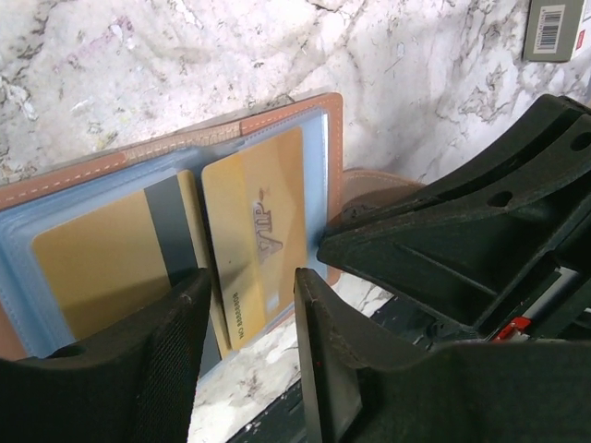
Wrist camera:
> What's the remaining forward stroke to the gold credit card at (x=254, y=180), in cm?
3.0
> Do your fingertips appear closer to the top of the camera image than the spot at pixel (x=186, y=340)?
yes
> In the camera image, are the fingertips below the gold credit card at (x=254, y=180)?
yes
